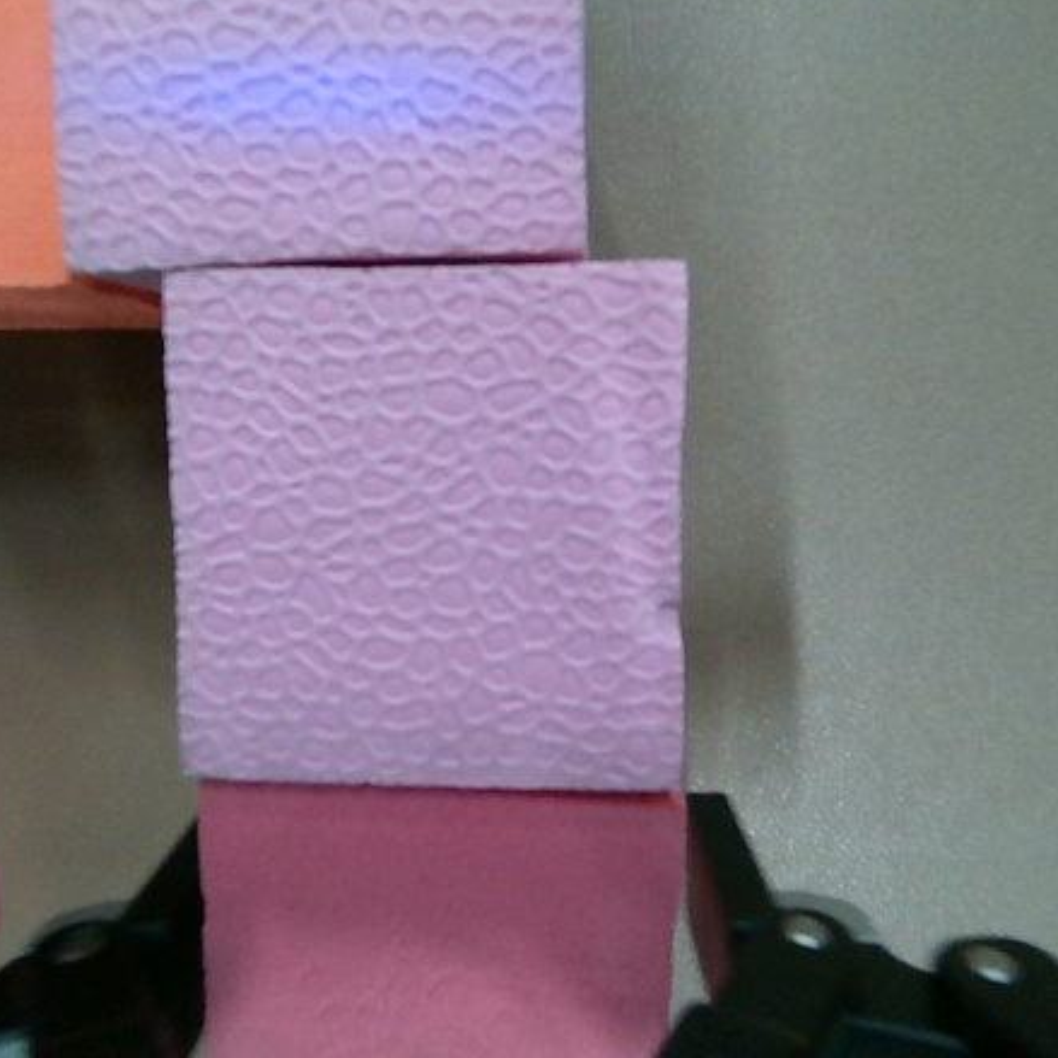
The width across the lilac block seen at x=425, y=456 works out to 0.06 metres.
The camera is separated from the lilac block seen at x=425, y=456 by 0.11 metres.
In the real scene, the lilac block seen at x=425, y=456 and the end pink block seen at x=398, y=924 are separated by 0.06 metres, point to point.
